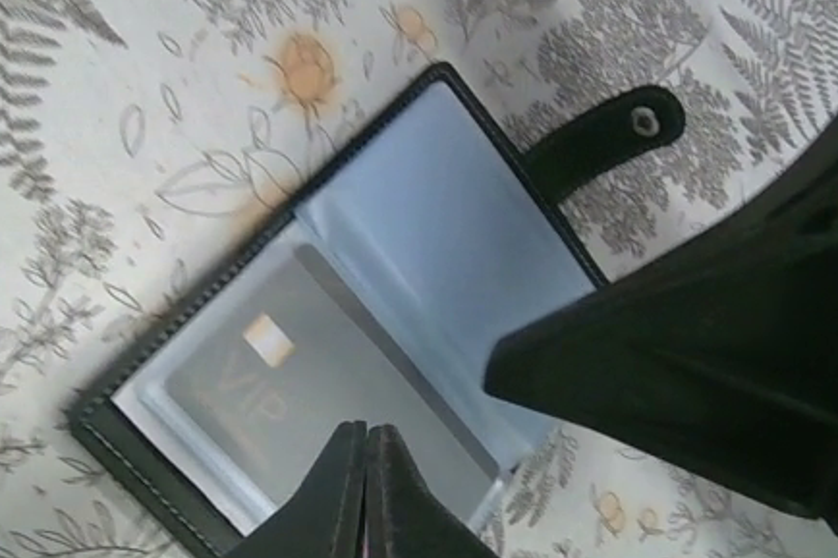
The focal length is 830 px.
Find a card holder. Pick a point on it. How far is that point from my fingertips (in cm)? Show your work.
Where the fingertips would meet: at (368, 437), depth ≈ 14.9 cm
Card holder: at (419, 255), depth ≈ 23.0 cm
Forward = object depth − fingertip depth = 23.0 − 14.9 = 8.1 cm
Right of the fingertips ≈ 1.3 cm
Down from the fingertips ≈ -4.0 cm
Distance = √(forward² + right² + down²) = √(8.1² + 1.3² + (-4.0)²) = 9.1 cm
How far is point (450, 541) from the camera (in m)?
0.091
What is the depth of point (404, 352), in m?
0.221
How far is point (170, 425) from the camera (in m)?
0.183
